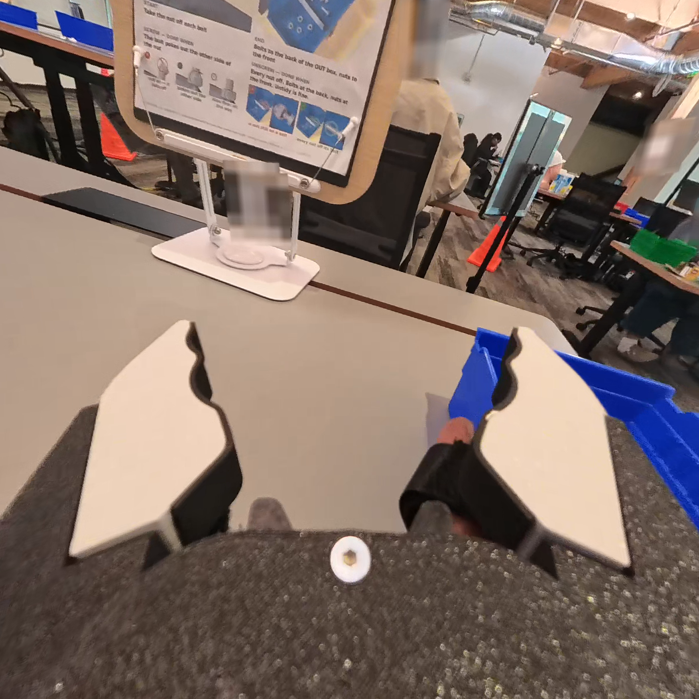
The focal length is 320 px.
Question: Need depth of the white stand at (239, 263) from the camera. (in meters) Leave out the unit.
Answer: 0.497

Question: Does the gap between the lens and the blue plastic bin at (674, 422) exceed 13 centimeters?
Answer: yes

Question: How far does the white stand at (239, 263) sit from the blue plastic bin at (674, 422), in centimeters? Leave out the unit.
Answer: 56.1

